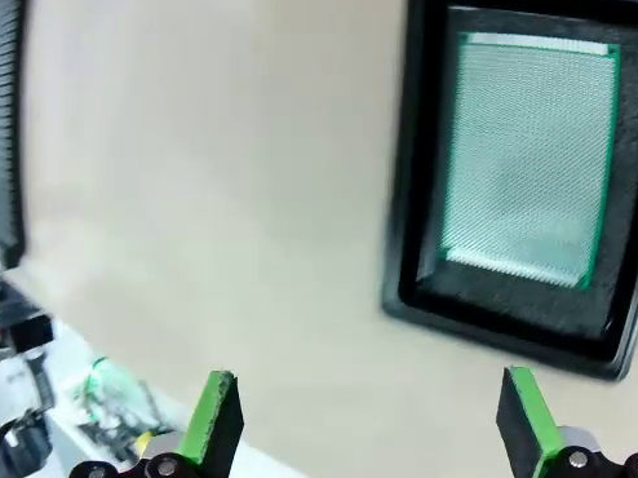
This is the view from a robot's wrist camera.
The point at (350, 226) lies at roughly 0.294 meters from the camera.
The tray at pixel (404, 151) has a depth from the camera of 0.234 meters.
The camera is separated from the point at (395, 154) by 0.237 meters.
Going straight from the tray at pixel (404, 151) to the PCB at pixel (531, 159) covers 0.066 meters.
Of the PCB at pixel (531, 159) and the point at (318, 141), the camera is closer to the PCB at pixel (531, 159).
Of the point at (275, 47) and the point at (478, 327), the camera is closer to the point at (478, 327).
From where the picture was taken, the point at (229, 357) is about 0.390 meters away.
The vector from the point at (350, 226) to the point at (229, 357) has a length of 0.176 meters.
